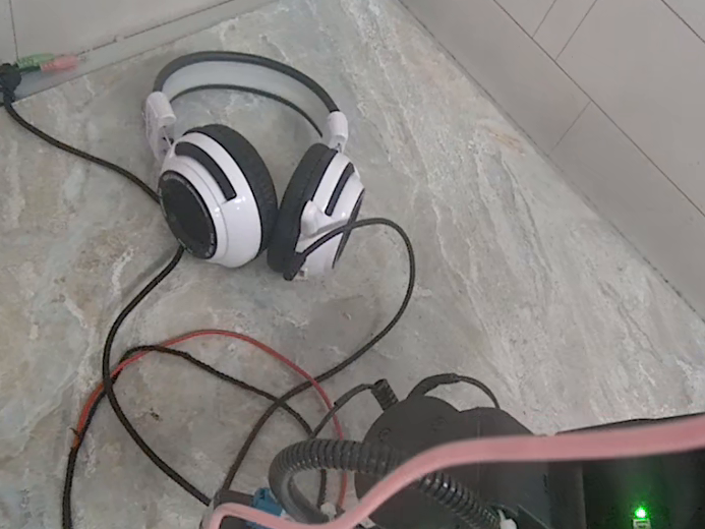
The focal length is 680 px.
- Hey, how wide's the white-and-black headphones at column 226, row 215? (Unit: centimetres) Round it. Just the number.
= 14
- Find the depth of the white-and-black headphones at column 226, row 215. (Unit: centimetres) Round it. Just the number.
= 49
